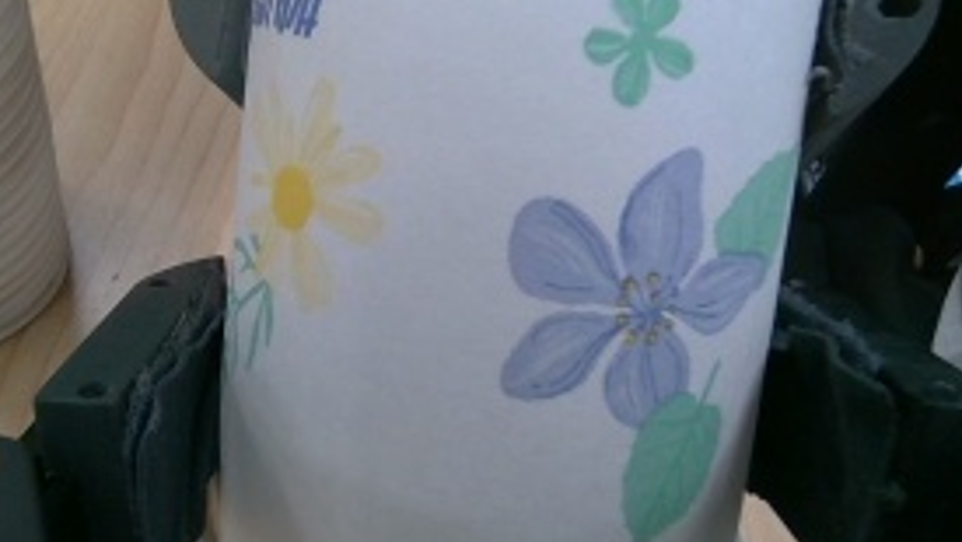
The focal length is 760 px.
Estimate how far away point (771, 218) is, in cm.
6.7
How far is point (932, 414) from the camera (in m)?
0.06
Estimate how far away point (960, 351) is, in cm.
26.8
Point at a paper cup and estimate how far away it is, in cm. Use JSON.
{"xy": [526, 82], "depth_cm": 5.9}
